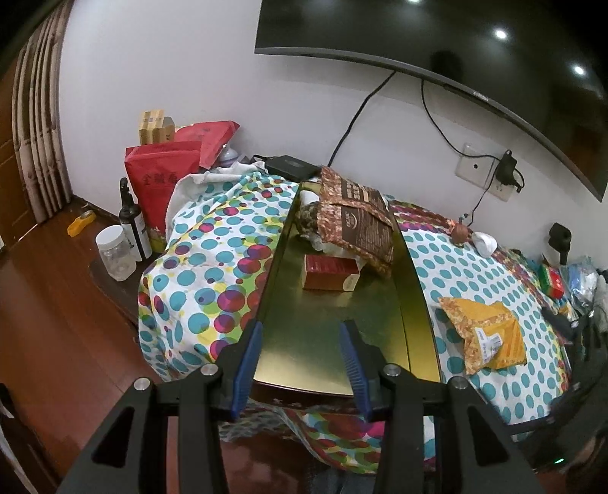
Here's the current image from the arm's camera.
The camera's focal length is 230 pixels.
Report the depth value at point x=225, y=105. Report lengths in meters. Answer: 0.55
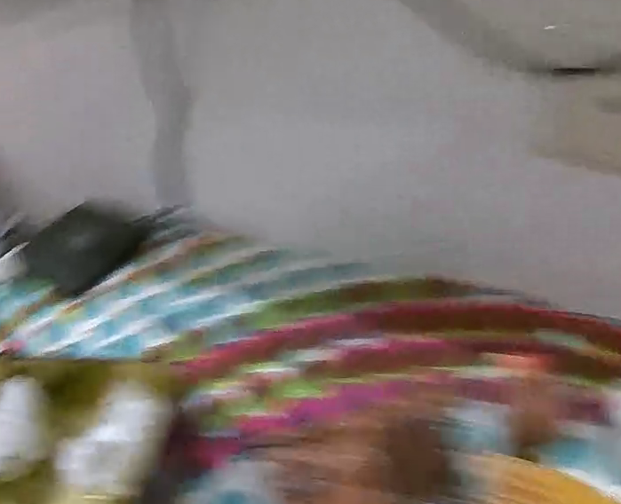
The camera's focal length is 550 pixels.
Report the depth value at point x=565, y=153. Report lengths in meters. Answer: 0.32
